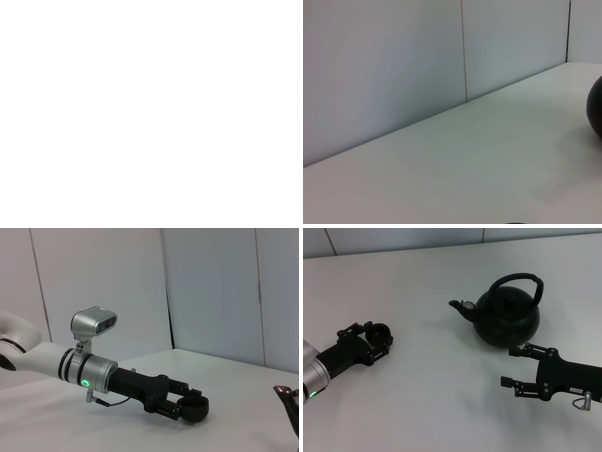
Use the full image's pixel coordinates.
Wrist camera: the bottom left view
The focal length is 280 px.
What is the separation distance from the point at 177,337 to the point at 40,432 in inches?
24.54

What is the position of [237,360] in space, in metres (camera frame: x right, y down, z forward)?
(0.231, 0.054, 0.776)

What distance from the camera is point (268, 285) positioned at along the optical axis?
0.633m

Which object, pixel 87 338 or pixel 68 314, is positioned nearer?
pixel 87 338

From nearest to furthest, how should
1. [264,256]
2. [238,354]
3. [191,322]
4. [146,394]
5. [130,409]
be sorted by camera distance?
[146,394]
[130,409]
[264,256]
[238,354]
[191,322]

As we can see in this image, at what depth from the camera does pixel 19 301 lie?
78.0cm

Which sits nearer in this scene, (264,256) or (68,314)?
(264,256)

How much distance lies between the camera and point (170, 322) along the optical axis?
102.1cm

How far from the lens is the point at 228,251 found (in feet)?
2.335

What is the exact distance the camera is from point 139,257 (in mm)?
931

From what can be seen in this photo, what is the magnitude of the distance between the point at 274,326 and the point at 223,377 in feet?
0.533

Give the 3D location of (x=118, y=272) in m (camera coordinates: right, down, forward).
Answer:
(-0.109, -0.216, 0.902)

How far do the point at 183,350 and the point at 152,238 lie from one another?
39.2 centimetres

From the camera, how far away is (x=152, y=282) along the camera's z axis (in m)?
0.965

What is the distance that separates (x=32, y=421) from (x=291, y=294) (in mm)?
570

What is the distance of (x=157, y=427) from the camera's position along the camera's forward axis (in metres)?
0.453

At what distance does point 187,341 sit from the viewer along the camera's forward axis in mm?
961
